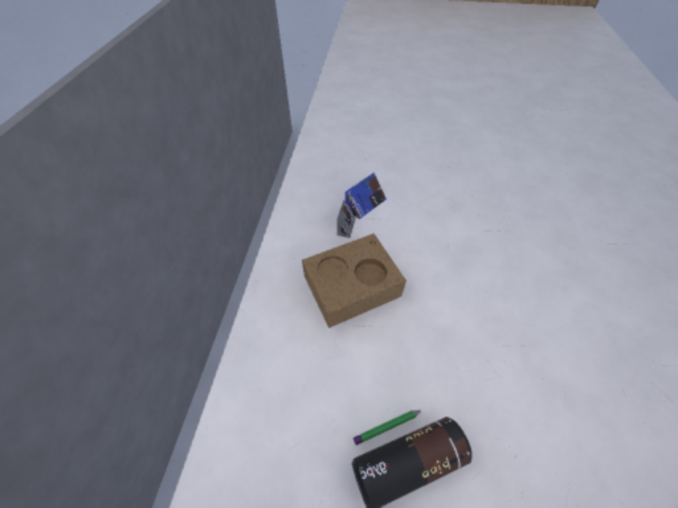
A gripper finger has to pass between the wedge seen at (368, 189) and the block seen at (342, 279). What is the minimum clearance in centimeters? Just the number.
8.0
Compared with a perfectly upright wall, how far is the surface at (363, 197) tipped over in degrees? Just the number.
41
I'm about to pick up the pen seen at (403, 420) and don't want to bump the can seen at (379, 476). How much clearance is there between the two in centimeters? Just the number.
1.7
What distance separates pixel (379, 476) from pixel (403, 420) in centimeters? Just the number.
8.6
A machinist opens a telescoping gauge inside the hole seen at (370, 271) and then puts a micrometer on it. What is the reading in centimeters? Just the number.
5.1
